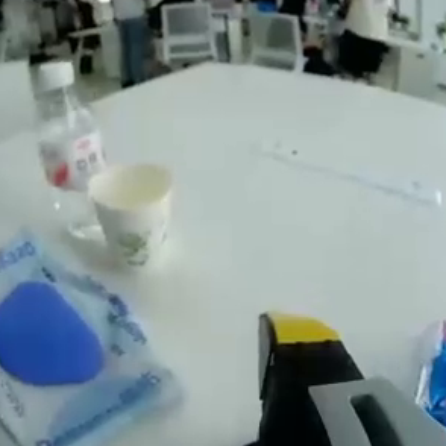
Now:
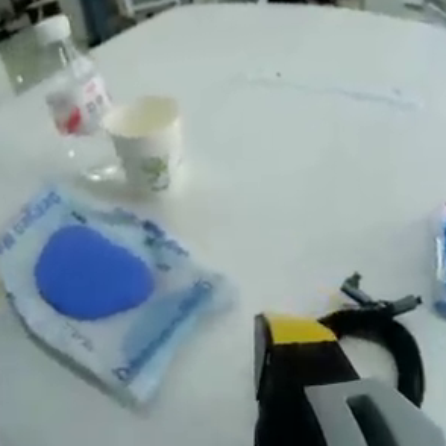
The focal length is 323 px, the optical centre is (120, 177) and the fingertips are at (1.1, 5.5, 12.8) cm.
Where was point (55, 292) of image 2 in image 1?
[5, 346]
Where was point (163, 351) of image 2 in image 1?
[90, 436]
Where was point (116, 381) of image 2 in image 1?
out of view
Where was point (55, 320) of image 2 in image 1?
out of view
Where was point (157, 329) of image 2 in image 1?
[90, 413]
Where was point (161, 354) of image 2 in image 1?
[87, 439]
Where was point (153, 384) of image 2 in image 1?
out of view
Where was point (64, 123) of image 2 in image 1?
[53, 174]
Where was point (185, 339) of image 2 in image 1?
[118, 429]
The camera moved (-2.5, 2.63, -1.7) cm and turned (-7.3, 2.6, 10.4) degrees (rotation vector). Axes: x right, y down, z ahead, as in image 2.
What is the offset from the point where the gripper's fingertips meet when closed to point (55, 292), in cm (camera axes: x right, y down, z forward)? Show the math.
Match in image 1: (5, 346)
Lens distortion: too large to triangulate
Depth ≈ 23.8 cm
Right of the camera ≈ -5.1 cm
Down from the camera ≈ 9.0 cm
Offset = (right, down, depth) − fingertips = (-5.1, 9.0, 23.8) − (1.1, 5.5, 12.8) = (-6.2, 3.5, 11.0) cm
Would the fingertips close on that exact spot? no
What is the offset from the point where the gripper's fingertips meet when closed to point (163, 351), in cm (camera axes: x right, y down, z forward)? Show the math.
Match in image 1: (90, 436)
Lens distortion: large, but it has little effect on this depth
Corrected for the turn = (90, 436) rotated by (7.3, -2.6, -10.4) degrees = (118, 377)
Shift in x = 118 − 163 = -45 px
Pixels from centre = 118 − 120 = -2 px
Depth = (focal length × move right − pixels from centre × move ahead) / shift = (323 × (-2.5) − (-2) × (-1.7)) / (-45) = (-807.5 − 3.4) / (-45) = -810.9 / (-45) = 18.0 cm
Right of the camera ≈ 2.7 cm
Down from the camera ≈ 10.9 cm
Offset = (right, down, depth) − fingertips = (2.7, 10.9, 18.0) − (1.1, 5.5, 12.8) = (1.6, 5.4, 5.2) cm
Would the fingertips close on that exact spot? no
